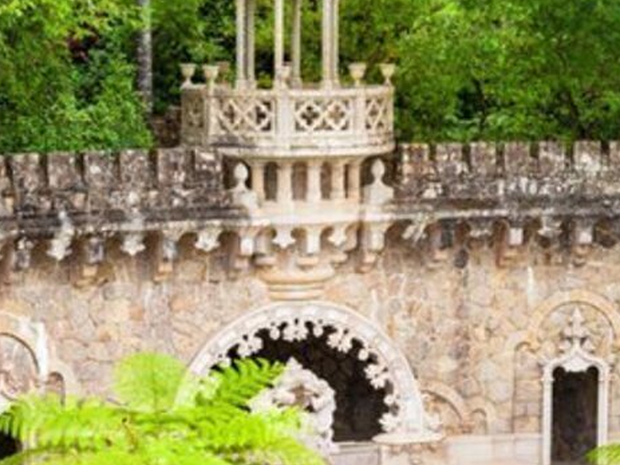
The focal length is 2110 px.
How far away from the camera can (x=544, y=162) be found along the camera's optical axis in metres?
31.0

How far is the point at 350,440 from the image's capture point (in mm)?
32584

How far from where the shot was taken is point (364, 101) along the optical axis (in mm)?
29226

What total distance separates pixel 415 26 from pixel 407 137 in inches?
80.9

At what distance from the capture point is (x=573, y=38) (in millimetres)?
32703

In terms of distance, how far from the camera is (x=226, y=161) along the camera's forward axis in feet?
95.2

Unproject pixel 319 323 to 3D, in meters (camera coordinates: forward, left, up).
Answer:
(30.46, -0.14, -1.31)

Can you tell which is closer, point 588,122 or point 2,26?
point 2,26

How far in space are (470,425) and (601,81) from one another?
588 cm

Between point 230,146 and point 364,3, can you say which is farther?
point 364,3

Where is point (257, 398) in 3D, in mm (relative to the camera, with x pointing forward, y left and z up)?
(30622, 758, -2409)

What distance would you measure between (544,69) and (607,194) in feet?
9.87

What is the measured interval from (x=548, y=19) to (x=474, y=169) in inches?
137

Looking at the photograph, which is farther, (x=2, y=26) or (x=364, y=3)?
(x=364, y=3)

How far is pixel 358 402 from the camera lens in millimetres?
32723

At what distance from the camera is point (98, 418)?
964 inches

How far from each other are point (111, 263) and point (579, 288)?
7.26 meters

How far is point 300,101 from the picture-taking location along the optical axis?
2880 centimetres

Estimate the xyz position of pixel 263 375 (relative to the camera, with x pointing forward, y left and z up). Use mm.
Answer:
(25762, 572, -1749)

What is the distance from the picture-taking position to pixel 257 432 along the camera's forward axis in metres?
24.6

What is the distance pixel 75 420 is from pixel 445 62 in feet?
34.9
